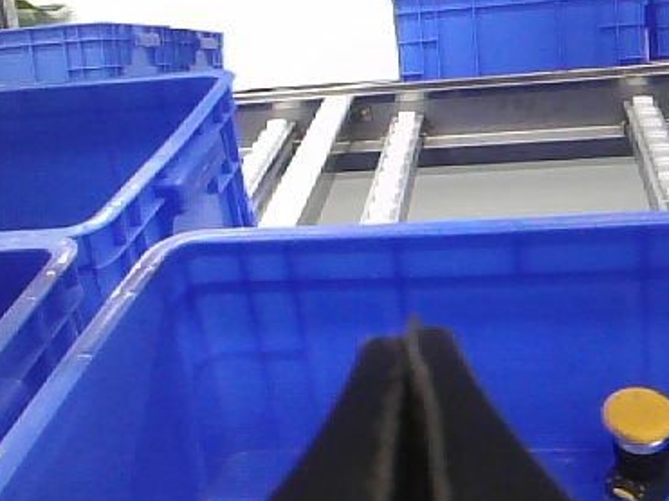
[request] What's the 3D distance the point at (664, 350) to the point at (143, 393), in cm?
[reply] 29.5
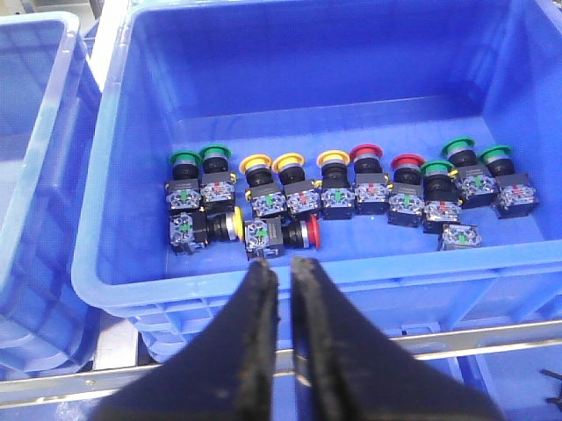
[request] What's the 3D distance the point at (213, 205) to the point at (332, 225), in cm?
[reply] 13.1
